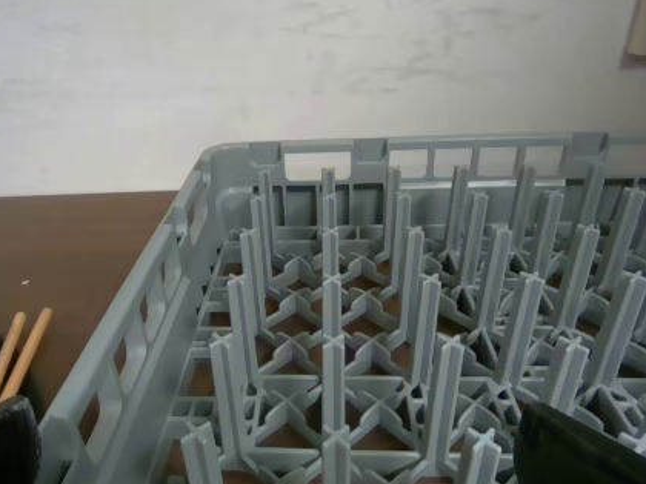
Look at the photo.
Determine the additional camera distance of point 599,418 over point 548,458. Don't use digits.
two hundred nine millimetres
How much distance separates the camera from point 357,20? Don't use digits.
five hundred forty-two millimetres
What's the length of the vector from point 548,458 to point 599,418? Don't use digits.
two hundred forty-eight millimetres
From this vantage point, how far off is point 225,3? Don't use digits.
five hundred twenty-six millimetres
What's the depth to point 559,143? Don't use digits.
four hundred forty-seven millimetres
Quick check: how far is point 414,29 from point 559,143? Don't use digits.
two hundred six millimetres
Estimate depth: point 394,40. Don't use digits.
five hundred fifty-four millimetres
